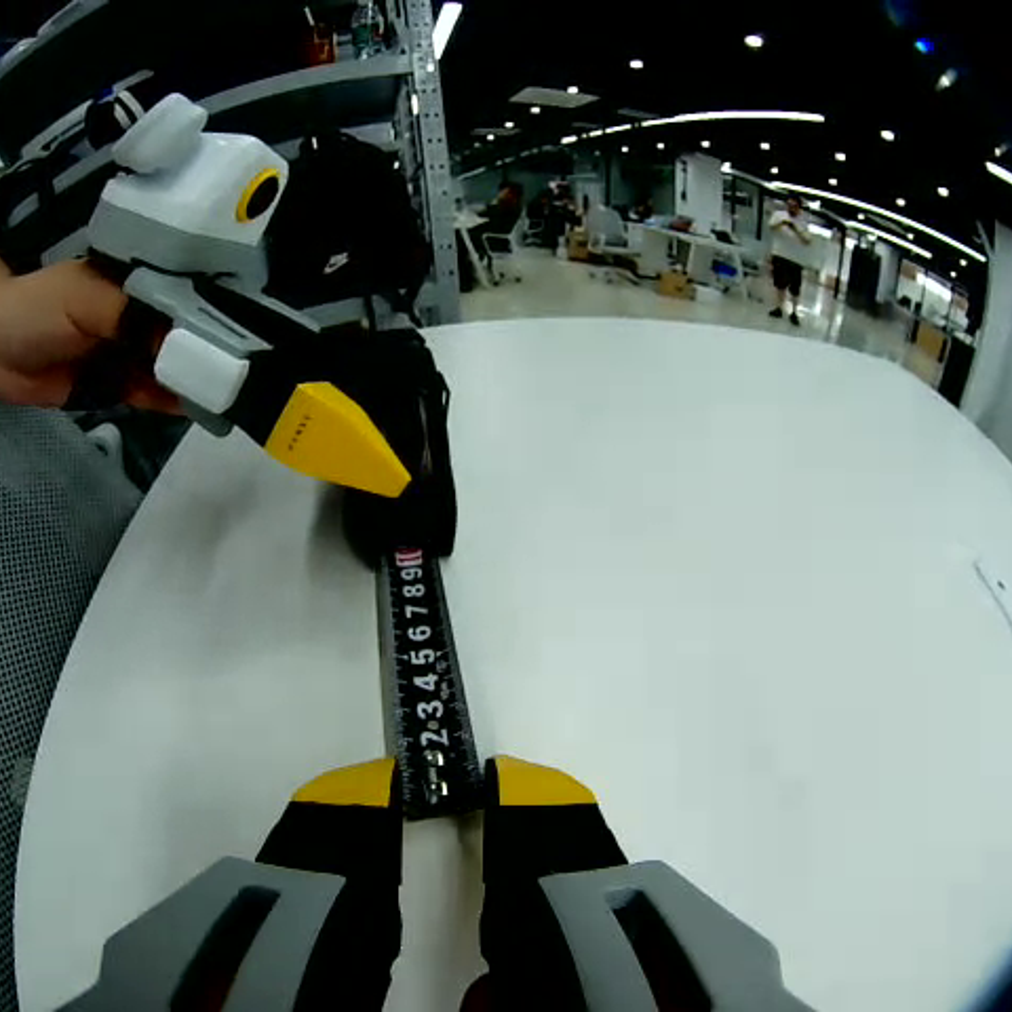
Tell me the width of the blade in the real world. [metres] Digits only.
0.025

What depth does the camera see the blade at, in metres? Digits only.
0.142

